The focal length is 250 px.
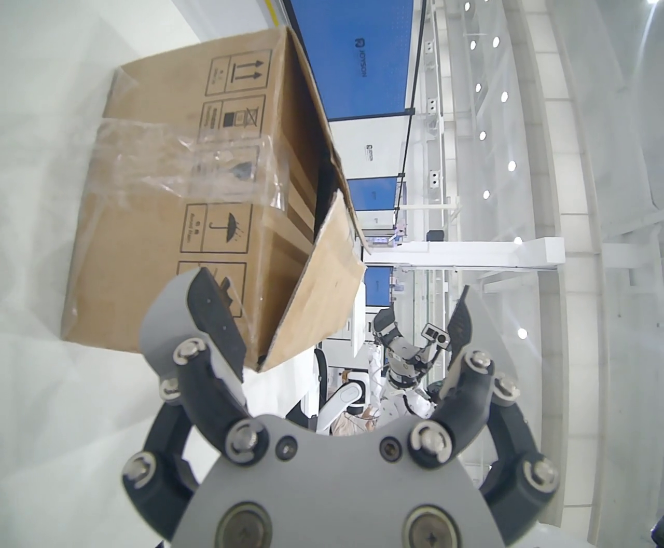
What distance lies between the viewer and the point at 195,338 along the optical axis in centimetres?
7.9

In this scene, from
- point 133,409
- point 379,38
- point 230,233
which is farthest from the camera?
point 379,38

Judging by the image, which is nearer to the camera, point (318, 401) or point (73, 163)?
point (73, 163)

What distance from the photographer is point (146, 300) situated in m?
0.159

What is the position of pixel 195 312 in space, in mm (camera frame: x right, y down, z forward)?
(-51, 14, 86)

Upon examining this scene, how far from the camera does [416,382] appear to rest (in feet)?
1.615

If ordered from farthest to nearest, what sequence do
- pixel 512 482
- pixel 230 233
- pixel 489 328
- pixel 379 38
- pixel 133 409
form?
1. pixel 379 38
2. pixel 133 409
3. pixel 230 233
4. pixel 489 328
5. pixel 512 482

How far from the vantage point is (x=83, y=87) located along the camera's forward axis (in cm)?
17.5

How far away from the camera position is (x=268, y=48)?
0.165 metres

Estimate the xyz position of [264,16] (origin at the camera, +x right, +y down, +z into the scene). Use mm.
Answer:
(-533, -1829, 1641)

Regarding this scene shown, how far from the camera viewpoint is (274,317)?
0.168 meters

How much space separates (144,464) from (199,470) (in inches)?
14.32

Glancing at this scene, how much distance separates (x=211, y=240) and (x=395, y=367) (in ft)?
1.498

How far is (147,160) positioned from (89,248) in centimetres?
7.8

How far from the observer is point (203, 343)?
0.079 metres

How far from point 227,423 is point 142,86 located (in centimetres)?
25.4

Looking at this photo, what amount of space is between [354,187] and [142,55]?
4.596 m

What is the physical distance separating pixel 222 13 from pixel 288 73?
1.737 m

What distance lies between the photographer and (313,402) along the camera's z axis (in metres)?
1.982

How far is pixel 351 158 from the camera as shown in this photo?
3700 mm

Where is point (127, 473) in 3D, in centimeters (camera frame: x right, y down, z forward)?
(-5.7, 5.3, 6.1)

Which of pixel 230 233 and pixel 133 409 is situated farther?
pixel 133 409

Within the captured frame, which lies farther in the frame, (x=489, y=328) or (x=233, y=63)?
(x=233, y=63)
